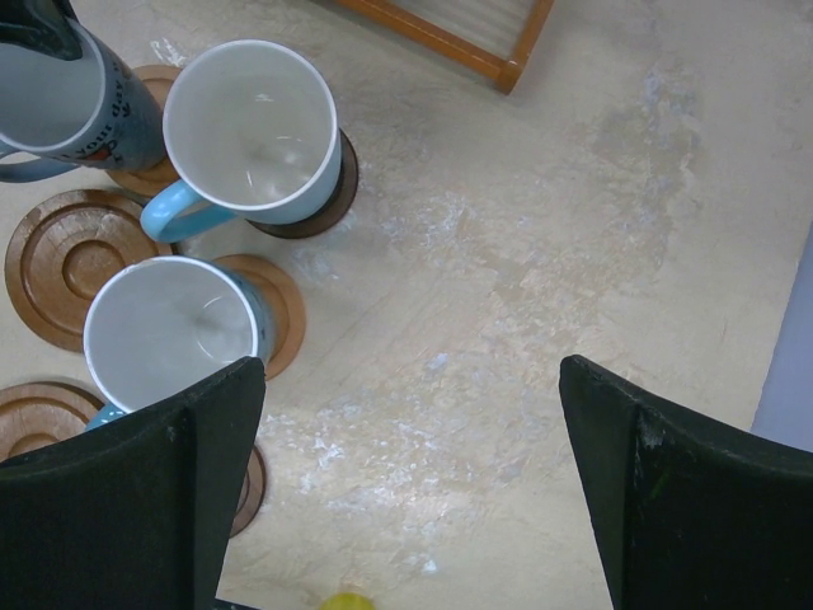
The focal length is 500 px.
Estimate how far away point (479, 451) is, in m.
0.36
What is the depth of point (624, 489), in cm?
10.4
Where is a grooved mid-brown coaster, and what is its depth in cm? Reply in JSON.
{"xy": [80, 235], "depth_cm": 32.9}
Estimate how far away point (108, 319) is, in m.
0.24
